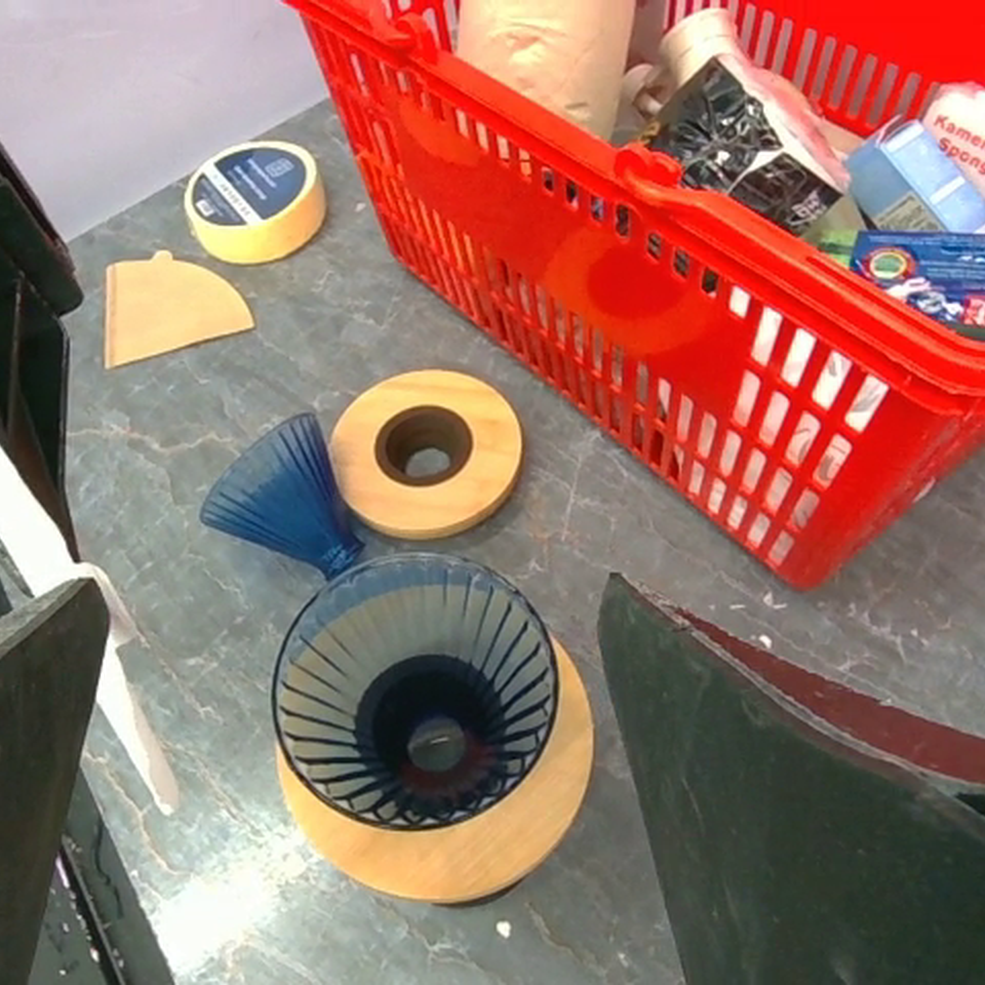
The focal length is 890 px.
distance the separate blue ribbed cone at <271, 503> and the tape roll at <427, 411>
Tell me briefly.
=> Approximately 12.4 cm.
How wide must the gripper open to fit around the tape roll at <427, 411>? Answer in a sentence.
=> It measures about 11.6 cm.
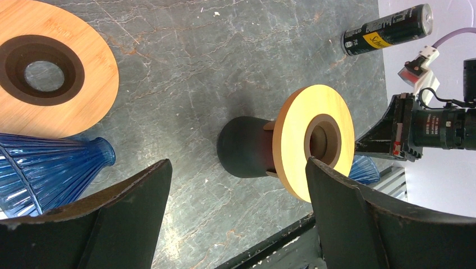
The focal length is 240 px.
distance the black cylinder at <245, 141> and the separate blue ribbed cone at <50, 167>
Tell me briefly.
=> Approximately 19.2 cm.
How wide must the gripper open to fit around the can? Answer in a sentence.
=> It measures about 5.3 cm.
